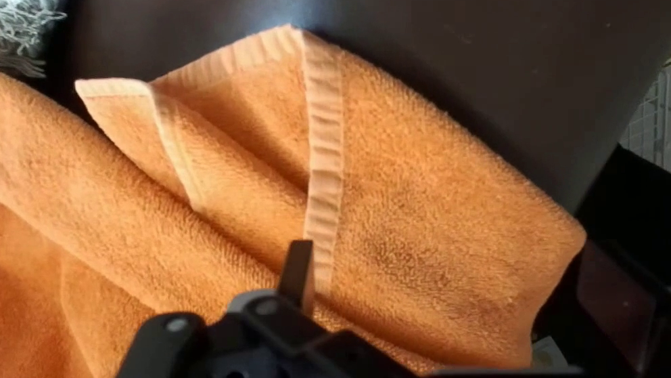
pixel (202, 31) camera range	27 cm
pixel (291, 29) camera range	20 cm
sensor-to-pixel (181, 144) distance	21 cm
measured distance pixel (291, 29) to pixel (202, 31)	9 cm
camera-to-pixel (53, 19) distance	32 cm
